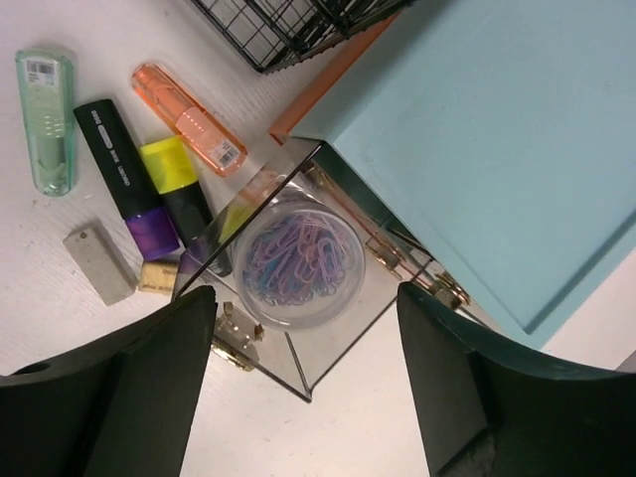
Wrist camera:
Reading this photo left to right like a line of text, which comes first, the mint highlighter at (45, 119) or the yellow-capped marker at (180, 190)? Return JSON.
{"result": "the mint highlighter"}

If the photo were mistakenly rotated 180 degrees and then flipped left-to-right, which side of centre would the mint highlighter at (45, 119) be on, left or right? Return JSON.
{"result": "left"}

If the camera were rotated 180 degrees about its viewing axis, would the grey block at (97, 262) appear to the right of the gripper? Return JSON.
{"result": "yes"}

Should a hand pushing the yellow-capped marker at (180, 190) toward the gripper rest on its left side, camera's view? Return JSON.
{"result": "yes"}

